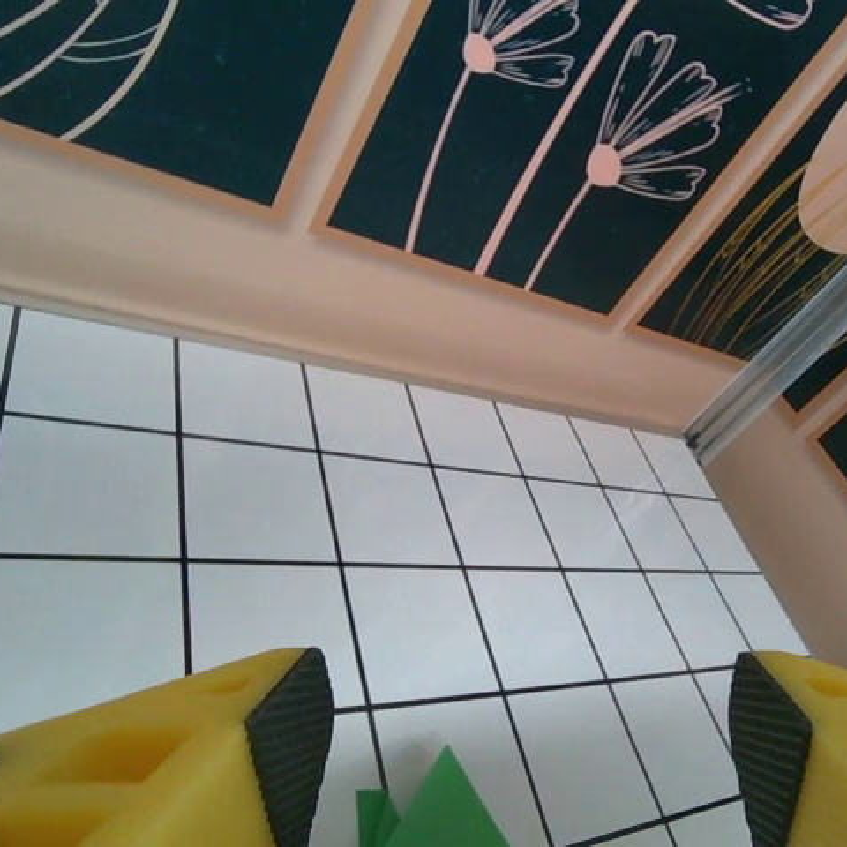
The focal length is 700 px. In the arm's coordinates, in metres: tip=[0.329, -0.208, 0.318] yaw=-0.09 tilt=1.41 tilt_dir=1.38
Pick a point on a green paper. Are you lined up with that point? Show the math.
Green paper: at (447, 816)
Where the gripper would land if it went straight down: below the image
Error right in the image ~ 0.133 m
Error up in the image ~ 0.120 m
Image right, in the arm's axes = (cos(yaw), sin(yaw)) = (cos(-0.09), sin(-0.09)) = (0.996, -0.090)
Image up, in the arm's axes = (-sin(yaw), cos(yaw)) = (0.090, 0.996)
Move = error right * image right + error up * image up = 0.133 * (0.996, -0.090) + 0.120 * (0.090, 0.996) = (0.143, 0.108) m
Target = tip + move = (0.329, -0.208) + (0.143, 0.108) = (0.472, -0.100) m
Distance to move = sqrt(0.143**2 + 0.108**2) = 0.179 m
Lined up (within 0.02 m)? 0.179 >= 0.02, so no
